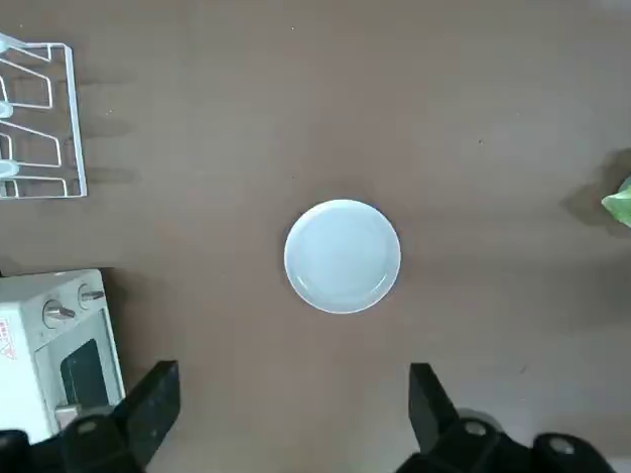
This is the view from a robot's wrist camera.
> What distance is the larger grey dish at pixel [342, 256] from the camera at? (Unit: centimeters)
About 63.7 cm
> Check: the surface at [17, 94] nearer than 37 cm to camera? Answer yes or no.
No
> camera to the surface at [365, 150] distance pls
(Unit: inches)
About 24.4 in
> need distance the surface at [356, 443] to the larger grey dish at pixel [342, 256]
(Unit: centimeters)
About 34.7 cm
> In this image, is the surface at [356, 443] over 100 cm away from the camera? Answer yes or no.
No
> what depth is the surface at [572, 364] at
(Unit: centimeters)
About 67.1 cm
